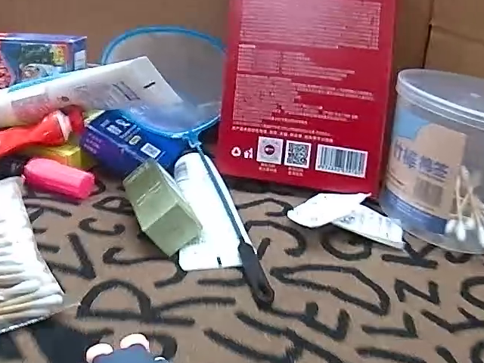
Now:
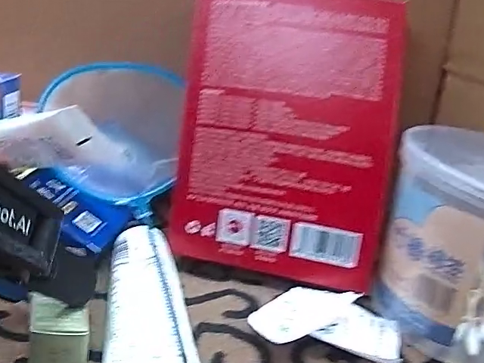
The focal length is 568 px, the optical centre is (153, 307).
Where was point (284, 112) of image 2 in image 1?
[305, 60]
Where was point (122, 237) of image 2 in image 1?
[181, 160]
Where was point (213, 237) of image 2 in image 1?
[253, 158]
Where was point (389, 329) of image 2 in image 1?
[395, 224]
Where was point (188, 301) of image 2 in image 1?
[237, 206]
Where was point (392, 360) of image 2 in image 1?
[398, 243]
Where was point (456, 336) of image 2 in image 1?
[447, 228]
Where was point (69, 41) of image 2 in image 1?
[119, 10]
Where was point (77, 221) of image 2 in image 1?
[143, 150]
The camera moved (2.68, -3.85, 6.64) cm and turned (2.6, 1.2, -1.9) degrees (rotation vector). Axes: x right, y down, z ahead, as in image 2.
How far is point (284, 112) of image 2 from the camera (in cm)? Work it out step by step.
In image 1: (305, 60)
Lens distortion: too large to triangulate
Depth by eye ≈ 24.0 cm
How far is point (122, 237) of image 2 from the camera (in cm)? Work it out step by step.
In image 1: (181, 160)
Lens distortion: small
Without the rotation = (181, 160) rotated by (-2.6, -1.2, 1.9) degrees = (173, 188)
Shift in x = 173 − 122 = 51 px
Pixels from centre = 173 − 153 = 20 px
Depth = (focal length × move right − pixels from centre × move ahead) / shift = (568 × 2.68 − 20 × 6.64) / 51 = (1522.24 − 132.8) / 51 = 1389.44 / 51 = 27.2 cm
